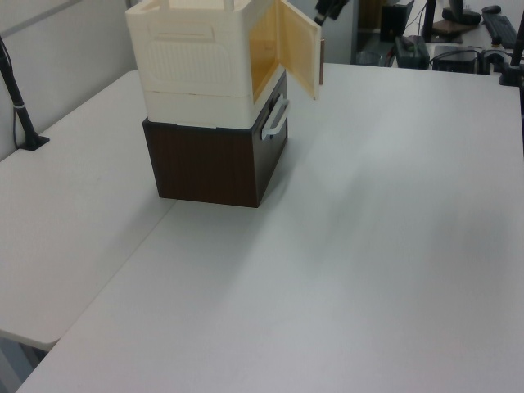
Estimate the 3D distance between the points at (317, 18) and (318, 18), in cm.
0.2
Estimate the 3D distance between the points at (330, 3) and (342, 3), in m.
0.120
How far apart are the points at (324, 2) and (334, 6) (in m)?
0.022
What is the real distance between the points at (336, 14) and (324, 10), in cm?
12.1
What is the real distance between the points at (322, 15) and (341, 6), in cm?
10.1
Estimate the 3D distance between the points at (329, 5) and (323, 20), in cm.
4.9
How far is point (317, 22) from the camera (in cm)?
107.1
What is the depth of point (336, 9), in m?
1.137
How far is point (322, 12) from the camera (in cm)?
103.4
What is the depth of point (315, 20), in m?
1.068
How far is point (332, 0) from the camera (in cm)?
101.5
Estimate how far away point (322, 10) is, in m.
1.033
